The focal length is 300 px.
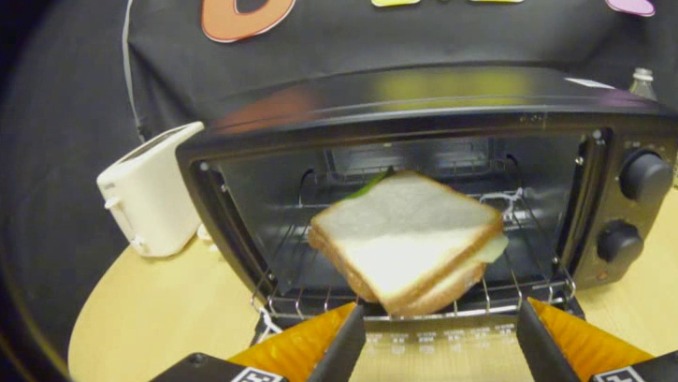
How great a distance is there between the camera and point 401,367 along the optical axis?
0.187 m

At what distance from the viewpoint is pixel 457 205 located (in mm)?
190

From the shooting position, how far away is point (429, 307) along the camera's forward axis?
0.157m

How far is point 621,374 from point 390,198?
18.9cm

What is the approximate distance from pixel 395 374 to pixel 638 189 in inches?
8.66

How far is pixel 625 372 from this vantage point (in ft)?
0.130

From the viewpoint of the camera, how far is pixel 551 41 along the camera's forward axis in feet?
1.482

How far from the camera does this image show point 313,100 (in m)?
0.207

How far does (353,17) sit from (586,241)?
638 mm

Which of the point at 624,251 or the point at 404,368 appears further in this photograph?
the point at 404,368

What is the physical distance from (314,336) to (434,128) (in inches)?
4.73

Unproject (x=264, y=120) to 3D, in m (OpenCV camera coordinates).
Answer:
(-0.047, -0.046, 0.172)

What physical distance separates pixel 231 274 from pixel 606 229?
37.5 centimetres

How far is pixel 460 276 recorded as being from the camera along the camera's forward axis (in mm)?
160

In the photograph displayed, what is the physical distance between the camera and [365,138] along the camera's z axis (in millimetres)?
140

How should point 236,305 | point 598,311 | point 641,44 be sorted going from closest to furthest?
point 598,311 < point 236,305 < point 641,44

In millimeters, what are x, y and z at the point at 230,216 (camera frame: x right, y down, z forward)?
(-81, 20, 208)

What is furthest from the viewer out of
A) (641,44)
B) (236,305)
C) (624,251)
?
(641,44)

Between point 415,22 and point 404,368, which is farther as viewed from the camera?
point 415,22

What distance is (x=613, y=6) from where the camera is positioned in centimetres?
33.4

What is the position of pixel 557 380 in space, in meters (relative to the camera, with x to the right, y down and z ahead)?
(0.064, 0.076, 0.060)

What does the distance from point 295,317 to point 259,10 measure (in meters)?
0.712

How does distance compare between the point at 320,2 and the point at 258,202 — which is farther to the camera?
the point at 320,2
